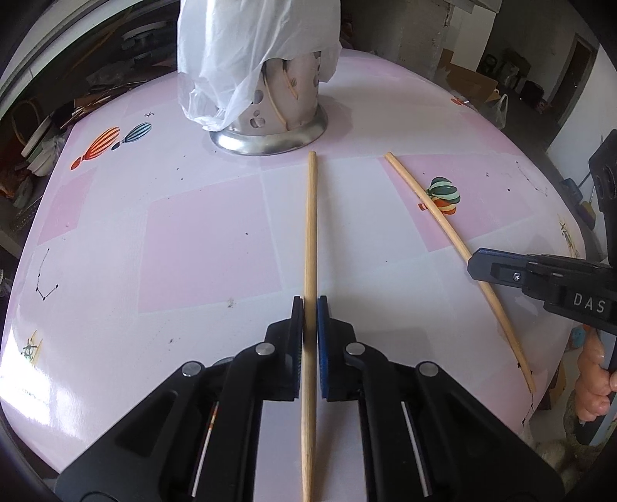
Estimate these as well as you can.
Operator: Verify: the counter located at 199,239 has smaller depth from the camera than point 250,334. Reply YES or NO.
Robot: NO
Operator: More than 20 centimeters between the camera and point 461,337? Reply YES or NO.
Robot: NO
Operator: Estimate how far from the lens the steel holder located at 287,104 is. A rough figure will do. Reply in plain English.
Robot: Maybe 17 centimeters.
